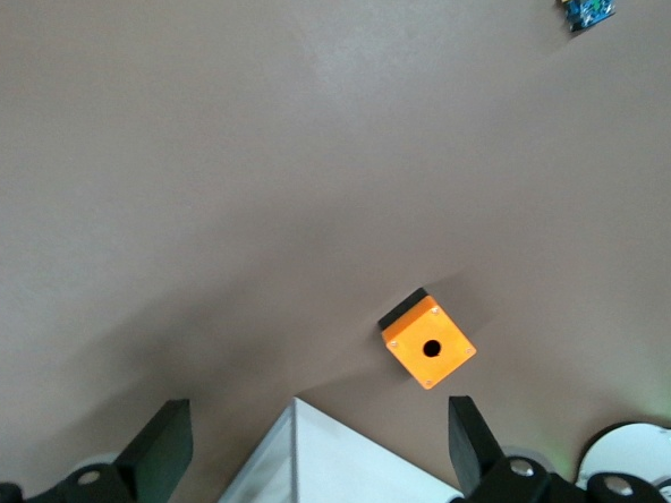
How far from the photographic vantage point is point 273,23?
1.459 feet

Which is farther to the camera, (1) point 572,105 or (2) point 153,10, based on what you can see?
(1) point 572,105

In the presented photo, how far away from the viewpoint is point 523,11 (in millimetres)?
457

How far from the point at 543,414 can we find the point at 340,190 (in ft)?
1.358

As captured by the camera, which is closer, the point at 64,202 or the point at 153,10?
the point at 153,10

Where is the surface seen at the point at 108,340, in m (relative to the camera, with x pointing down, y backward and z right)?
(0.104, -0.518, -0.265)

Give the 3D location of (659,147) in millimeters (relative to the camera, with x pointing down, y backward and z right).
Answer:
(-124, -506, 386)

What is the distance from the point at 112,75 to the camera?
17.59 inches

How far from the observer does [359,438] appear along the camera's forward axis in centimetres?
55.8

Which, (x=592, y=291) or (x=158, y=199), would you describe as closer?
(x=158, y=199)

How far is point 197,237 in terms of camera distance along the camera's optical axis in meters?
0.495

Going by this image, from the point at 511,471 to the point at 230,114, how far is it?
0.439 m

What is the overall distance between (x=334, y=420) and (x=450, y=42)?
1.532 feet

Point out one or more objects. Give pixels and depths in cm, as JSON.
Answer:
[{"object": "yellow-orange-capped button", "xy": [430, 342], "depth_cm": 48.9}]

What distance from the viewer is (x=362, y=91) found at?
46.8 cm

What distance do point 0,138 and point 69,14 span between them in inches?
5.73

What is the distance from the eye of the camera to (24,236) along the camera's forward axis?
1.580ft

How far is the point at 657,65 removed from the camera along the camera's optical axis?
48.1 cm
